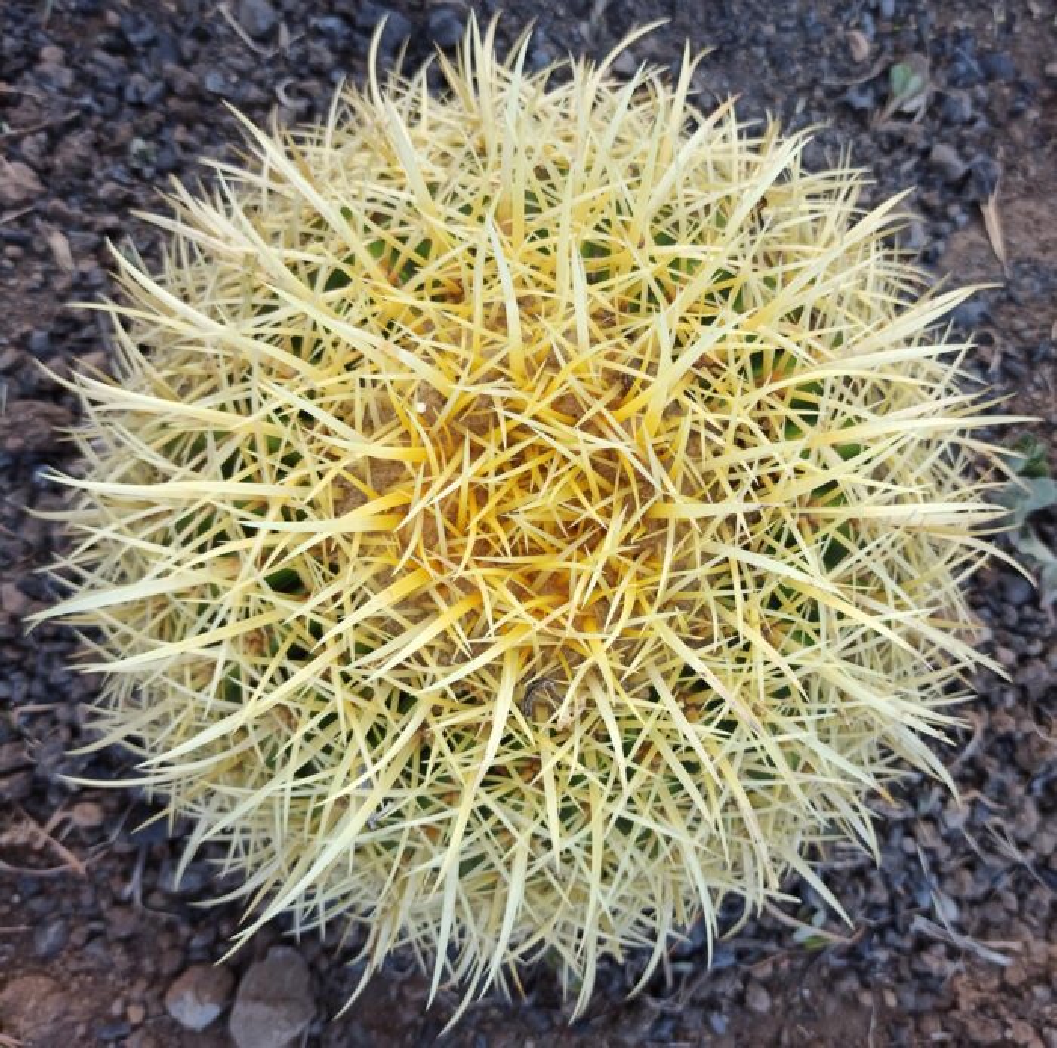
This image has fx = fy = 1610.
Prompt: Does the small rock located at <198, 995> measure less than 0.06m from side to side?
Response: yes

